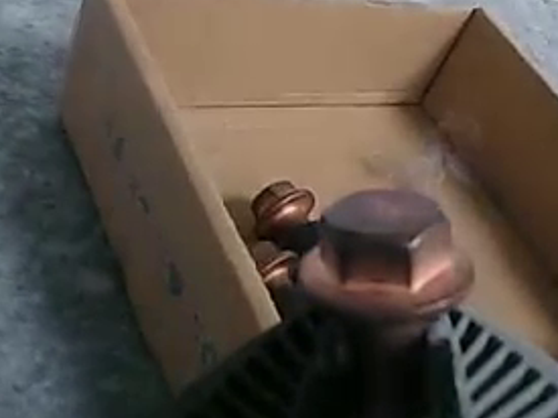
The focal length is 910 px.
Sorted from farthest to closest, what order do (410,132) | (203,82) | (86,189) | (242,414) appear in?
(410,132)
(203,82)
(86,189)
(242,414)

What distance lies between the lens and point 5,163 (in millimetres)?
281

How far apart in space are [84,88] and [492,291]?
146 millimetres

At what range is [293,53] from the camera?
0.322 metres

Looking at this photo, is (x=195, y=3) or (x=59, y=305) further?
(x=195, y=3)

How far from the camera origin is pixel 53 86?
0.313m

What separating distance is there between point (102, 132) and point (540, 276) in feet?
0.519

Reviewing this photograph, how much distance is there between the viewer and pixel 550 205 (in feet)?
1.050

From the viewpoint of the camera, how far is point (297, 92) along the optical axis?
0.338 meters

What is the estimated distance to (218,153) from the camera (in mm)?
310

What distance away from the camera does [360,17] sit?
32.1 cm

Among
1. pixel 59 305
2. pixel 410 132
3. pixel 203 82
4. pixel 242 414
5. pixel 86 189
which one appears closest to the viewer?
pixel 242 414

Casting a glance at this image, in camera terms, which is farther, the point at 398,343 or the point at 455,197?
the point at 455,197

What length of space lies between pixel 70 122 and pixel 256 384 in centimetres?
19.9

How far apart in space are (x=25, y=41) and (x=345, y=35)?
4.26 inches

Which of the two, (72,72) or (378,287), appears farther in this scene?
(72,72)

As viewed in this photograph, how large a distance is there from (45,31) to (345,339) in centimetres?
24.8

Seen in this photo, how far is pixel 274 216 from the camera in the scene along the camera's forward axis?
0.276m

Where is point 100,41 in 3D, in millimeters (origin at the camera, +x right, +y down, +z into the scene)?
(-50, -47, 268)

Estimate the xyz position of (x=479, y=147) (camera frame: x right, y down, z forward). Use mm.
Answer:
(78, -24, 348)

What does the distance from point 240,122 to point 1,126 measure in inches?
3.06

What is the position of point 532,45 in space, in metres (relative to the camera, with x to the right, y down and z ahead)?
(0.133, -0.086, 0.467)

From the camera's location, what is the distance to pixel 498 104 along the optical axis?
1.112 feet
